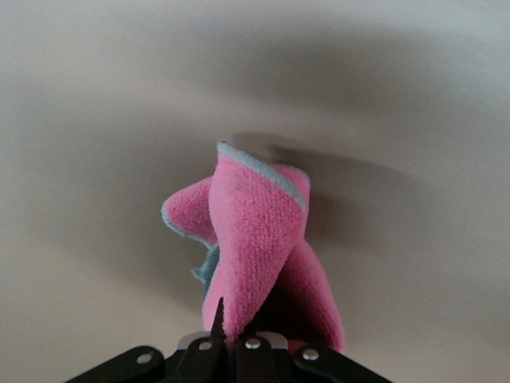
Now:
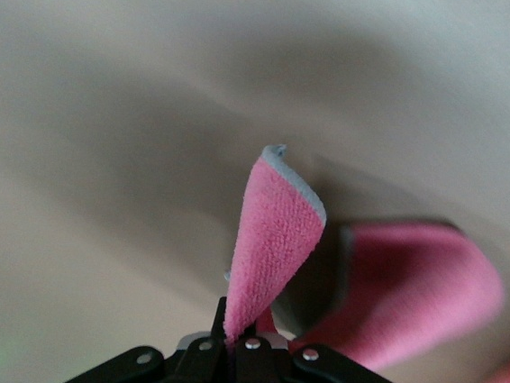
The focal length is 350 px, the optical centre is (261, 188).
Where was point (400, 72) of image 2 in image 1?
out of view
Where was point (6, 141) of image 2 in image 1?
[107, 259]
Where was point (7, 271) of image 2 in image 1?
hidden
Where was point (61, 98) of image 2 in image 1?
[156, 218]
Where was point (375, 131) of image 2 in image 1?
[491, 215]
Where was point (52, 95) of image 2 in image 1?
[147, 216]
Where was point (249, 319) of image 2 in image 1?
on the gripper
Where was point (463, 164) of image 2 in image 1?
out of view
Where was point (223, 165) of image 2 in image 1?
[326, 263]
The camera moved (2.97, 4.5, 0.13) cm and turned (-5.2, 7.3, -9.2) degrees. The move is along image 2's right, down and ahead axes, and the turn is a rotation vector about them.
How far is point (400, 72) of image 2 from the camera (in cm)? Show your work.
In image 1: out of view, so can't triangulate
Depth by eye ≈ 17.6 cm
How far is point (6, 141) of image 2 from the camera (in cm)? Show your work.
In image 1: (107, 259)
Lens distortion: small
With the camera's turn undone = (107, 259) rotated by (5.2, -7.3, 9.2) degrees = (45, 200)
Parallax in y = 200 - 141 = 59 px
Pixels from centre = 200 - 188 = 12 px
Depth = (focal length * move down - pixels from centre * move ahead) / parallax = (350 * 4.5 - 12 * 0.13) / 59 = (1575 - 1.56) / 59 = 1573.44 / 59 = 26.7 cm
